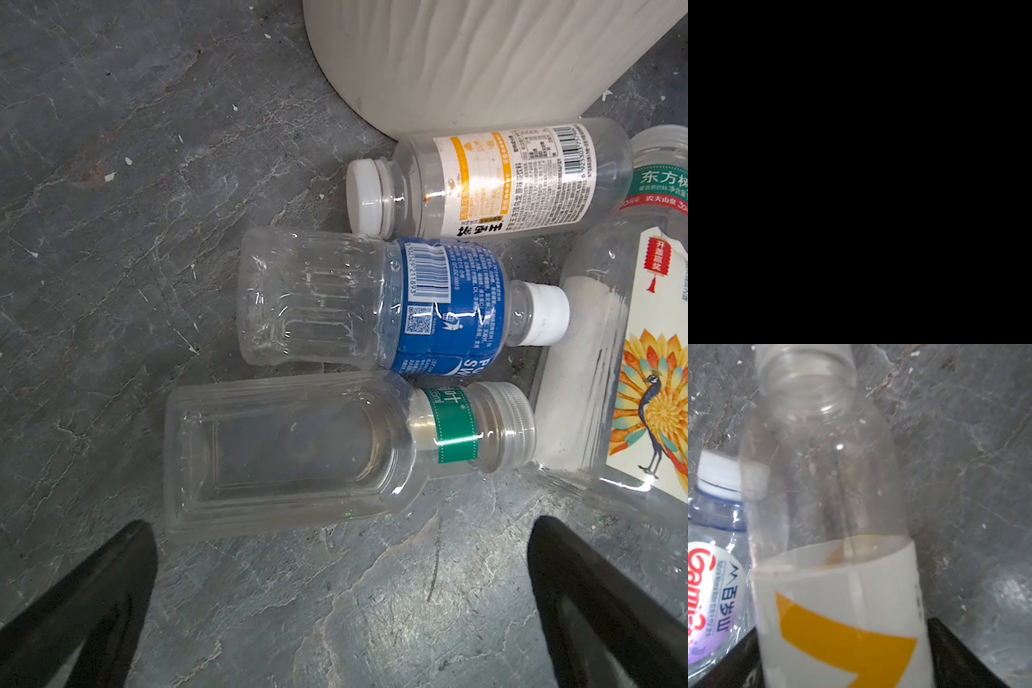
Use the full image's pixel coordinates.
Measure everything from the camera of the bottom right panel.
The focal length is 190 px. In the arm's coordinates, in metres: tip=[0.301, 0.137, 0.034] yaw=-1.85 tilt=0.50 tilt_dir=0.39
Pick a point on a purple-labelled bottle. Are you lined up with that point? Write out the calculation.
Purple-labelled bottle: at (701, 582)
Where the gripper would land: (861, 600)
Offset right in the picture ≈ -0.062 m
Offset up in the picture ≈ 0.023 m
Picture right, in the arm's axes = (cos(yaw), sin(yaw)) = (cos(-1.85), sin(-1.85)) = (-0.276, -0.961)
Picture up, in the arm's axes = (-sin(yaw), cos(yaw)) = (0.961, -0.276)
Move = offset right * picture right + offset up * picture up = -0.062 * (-0.276, -0.961) + 0.023 * (0.961, -0.276) = (0.039, 0.053) m
New position = tip + move = (0.301, 0.137) + (0.039, 0.053) = (0.340, 0.190) m
Length of the move = sqrt(0.039^2 + 0.053^2) = 0.066 m
Lined up (within 0.02 m)? 0.066 >= 0.02, so no
